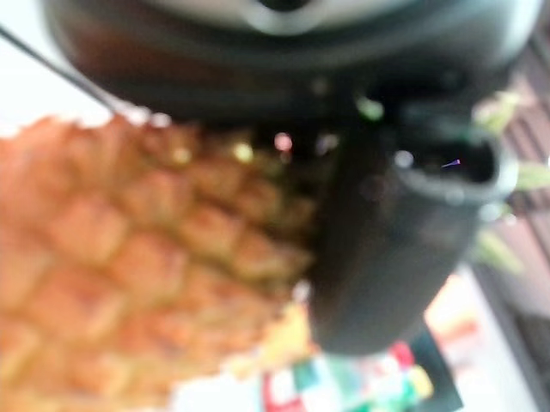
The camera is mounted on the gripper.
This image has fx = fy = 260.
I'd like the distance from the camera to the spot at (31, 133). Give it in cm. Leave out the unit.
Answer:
8.6
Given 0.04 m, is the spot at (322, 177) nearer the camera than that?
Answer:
No
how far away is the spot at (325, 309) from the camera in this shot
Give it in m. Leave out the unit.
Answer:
0.073
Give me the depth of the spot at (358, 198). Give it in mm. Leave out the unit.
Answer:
61
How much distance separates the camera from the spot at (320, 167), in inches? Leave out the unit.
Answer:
3.2
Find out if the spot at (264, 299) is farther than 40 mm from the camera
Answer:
Yes
